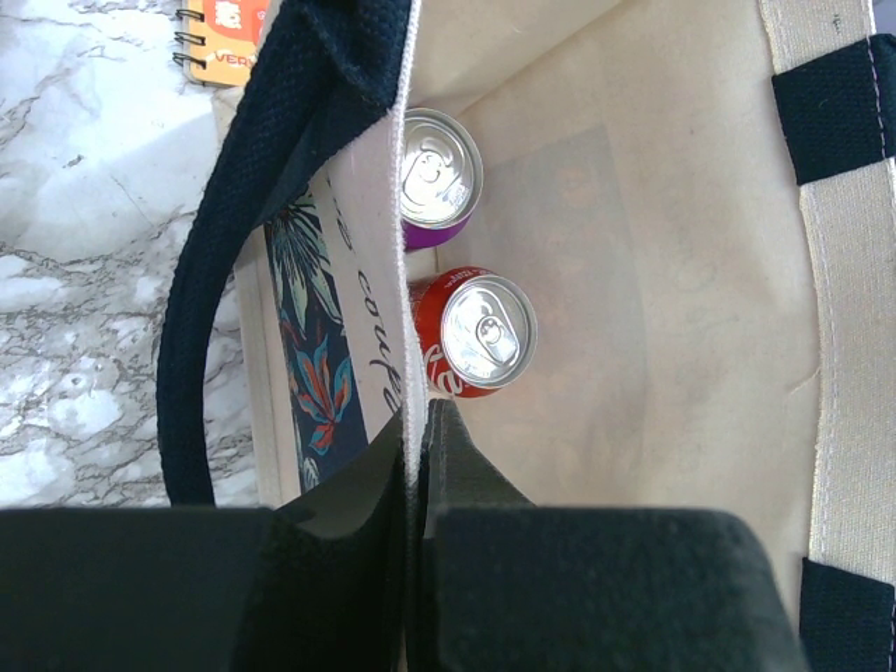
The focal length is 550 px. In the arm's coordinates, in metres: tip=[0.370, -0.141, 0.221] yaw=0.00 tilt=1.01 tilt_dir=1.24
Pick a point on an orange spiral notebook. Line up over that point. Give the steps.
Orange spiral notebook: pixel (219, 35)
Spot straight below the gripper: (288, 391)
Offset right in the picture ~ -0.040 m
Offset up in the picture ~ 0.197 m
Picture right, in the arm's axes = (cos(yaw), sin(yaw)) = (cos(0.00), sin(0.00)) = (1.000, 0.000)
Picture up, in the arm's axes = (-sin(yaw), cos(yaw)) = (0.000, 1.000)
Move = offset right * picture right + offset up * picture up = -0.040 * (1.000, 0.000) + 0.197 * (0.000, 1.000) = (-0.040, 0.197) m
New position = tip + move = (0.370, -0.141) + (-0.040, 0.197) = (0.330, 0.056) m
Distance to move = sqrt((-0.040)**2 + 0.197**2) = 0.201 m
Lined up before moving (within 0.02 m)? 0.201 >= 0.02, so no
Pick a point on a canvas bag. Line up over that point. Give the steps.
Canvas bag: pixel (689, 279)
Spot straight below the gripper: (288, 391)
Offset right in the picture ~ 0.140 m
Offset up in the picture ~ 0.051 m
Picture right, in the arm's axes = (cos(yaw), sin(yaw)) = (cos(0.00), sin(0.00)) = (1.000, 0.000)
Picture up, in the arm's axes = (-sin(yaw), cos(yaw)) = (0.000, 1.000)
Move = offset right * picture right + offset up * picture up = 0.140 * (1.000, 0.000) + 0.051 * (0.000, 1.000) = (0.140, 0.051) m
New position = tip + move = (0.370, -0.141) + (0.140, 0.051) = (0.510, -0.090) m
Distance to move = sqrt(0.140**2 + 0.051**2) = 0.149 m
Lined up before moving (within 0.02 m)? 0.149 >= 0.02, so no
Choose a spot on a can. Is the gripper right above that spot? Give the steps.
Can: pixel (473, 318)
Spot straight below the gripper: (288, 391)
Offset right in the picture ~ 0.066 m
Offset up in the picture ~ 0.035 m
Picture right, in the arm's axes = (cos(yaw), sin(yaw)) = (cos(0.00), sin(0.00)) = (1.000, 0.000)
Picture up, in the arm's axes = (-sin(yaw), cos(yaw)) = (0.000, 1.000)
Move = offset right * picture right + offset up * picture up = 0.066 * (1.000, 0.000) + 0.035 * (0.000, 1.000) = (0.066, 0.035) m
New position = tip + move = (0.370, -0.141) + (0.066, 0.035) = (0.436, -0.106) m
Distance to move = sqrt(0.066**2 + 0.035**2) = 0.075 m
Lined up (within 0.02 m)? 0.075 >= 0.02, so no
